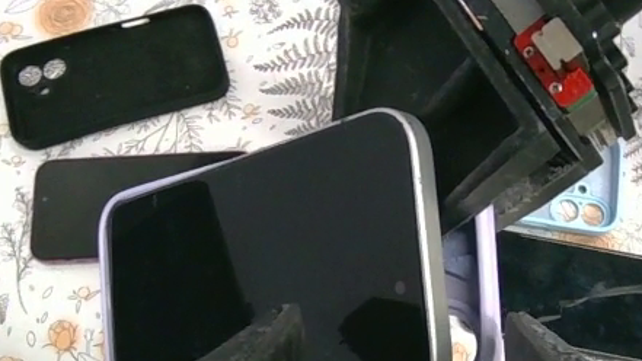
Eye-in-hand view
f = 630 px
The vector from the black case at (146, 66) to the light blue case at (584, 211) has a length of 32.4 cm.
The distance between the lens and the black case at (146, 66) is 44.3 cm.
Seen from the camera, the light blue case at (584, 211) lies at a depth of 42.9 cm.
